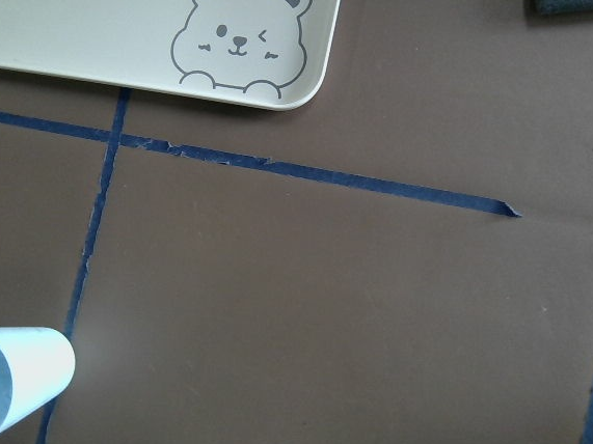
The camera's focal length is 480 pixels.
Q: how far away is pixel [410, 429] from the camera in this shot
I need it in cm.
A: 34.6 centimetres
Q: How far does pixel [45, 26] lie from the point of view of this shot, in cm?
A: 41.1 centimetres
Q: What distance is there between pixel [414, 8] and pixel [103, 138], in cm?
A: 27.0 centimetres
